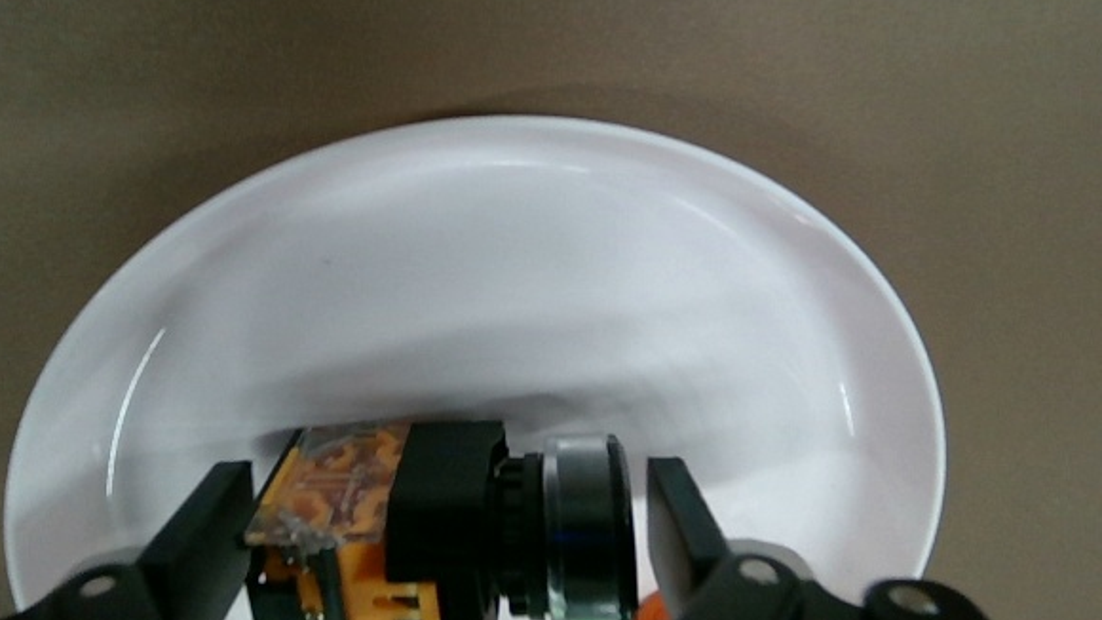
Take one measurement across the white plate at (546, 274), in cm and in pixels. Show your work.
Physical size ≈ 16.0 cm
Edges: (50, 361), (926, 355)
Size in pixels = √((926 − 50)² + (361 − 355)²) = 876 px
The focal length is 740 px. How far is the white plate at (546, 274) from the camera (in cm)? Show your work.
Depth = focal length × physical size / size in pixels = 740 × 16.0 / 876 = 13.5 cm
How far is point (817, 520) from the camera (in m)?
0.172
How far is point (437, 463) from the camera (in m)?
0.137
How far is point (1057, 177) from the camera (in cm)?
15.1
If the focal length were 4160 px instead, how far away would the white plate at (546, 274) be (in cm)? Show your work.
Depth = focal length × physical size / size in pixels = 4160 × 16.0 / 876 = 76.0 cm
